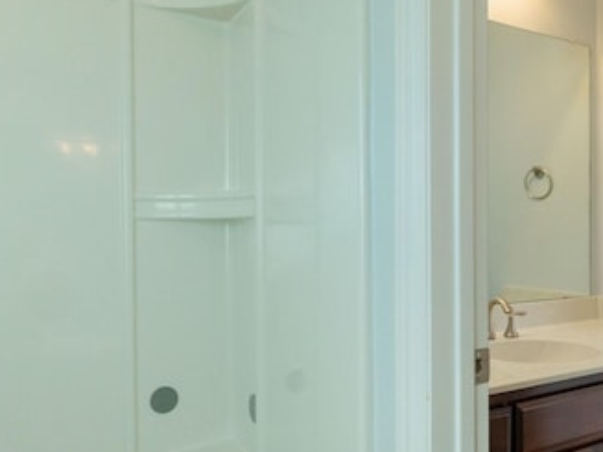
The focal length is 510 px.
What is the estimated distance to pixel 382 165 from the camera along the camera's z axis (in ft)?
3.00

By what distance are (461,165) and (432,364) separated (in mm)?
321

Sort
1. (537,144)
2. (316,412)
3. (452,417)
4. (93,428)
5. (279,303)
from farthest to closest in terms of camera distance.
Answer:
(537,144) → (93,428) → (279,303) → (316,412) → (452,417)

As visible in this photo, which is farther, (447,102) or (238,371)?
(238,371)

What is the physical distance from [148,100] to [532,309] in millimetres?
1568

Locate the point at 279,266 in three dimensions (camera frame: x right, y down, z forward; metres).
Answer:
(-0.05, 0.11, 1.33)

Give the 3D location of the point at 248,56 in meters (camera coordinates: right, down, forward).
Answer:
(-0.15, -0.51, 1.62)

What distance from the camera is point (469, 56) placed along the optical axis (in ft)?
2.69

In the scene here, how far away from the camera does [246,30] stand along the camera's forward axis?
5.40 ft

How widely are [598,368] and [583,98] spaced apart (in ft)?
4.26

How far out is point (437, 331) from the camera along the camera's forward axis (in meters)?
0.79

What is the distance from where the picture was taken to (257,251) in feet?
4.85

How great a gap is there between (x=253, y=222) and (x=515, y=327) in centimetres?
109

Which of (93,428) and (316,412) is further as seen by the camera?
(93,428)

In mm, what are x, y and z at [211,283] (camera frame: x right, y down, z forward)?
(-289, 193, 1744)

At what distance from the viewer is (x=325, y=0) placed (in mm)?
1119

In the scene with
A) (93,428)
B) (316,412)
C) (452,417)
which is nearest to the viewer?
(452,417)

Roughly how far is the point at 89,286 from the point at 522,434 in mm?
1273

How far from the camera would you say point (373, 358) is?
3.07 feet

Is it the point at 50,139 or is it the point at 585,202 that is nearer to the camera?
the point at 50,139

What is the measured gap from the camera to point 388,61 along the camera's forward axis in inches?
35.5

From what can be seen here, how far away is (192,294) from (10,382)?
54 cm

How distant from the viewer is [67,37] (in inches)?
62.8
